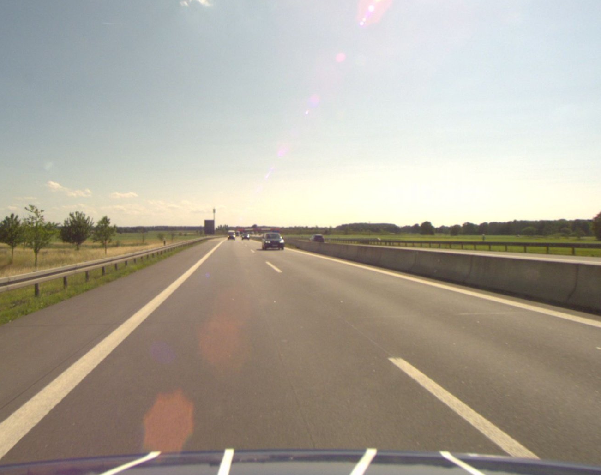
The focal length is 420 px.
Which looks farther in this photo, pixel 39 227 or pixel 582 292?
pixel 39 227

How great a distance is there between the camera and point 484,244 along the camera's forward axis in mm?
36060

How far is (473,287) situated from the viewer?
39.2ft

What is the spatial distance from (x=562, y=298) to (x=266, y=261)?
1661 centimetres

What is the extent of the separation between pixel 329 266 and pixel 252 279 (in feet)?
18.8

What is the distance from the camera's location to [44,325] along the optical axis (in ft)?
24.4

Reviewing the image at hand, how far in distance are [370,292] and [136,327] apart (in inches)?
248

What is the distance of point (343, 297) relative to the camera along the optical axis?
35.8 feet

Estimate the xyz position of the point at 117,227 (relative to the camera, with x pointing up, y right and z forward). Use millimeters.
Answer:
(1234, -22709, 48494)

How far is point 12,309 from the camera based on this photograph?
9223 millimetres

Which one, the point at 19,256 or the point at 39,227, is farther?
the point at 19,256

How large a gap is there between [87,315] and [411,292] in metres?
8.00

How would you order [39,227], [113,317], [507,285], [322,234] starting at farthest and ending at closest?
[322,234], [39,227], [507,285], [113,317]

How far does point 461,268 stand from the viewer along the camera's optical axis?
1286 centimetres

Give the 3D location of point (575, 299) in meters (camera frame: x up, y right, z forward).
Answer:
(-1.17, 5.01, 8.89)

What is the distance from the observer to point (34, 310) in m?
8.42

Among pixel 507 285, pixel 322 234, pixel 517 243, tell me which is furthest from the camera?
pixel 322 234

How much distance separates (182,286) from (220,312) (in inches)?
194

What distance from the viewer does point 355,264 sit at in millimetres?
21239

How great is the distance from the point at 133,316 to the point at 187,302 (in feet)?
6.44

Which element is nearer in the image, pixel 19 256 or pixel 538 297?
pixel 538 297

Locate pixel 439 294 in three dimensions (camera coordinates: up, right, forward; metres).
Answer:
(-1.42, 3.33, 11.28)

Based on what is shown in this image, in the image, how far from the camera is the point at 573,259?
2510 centimetres
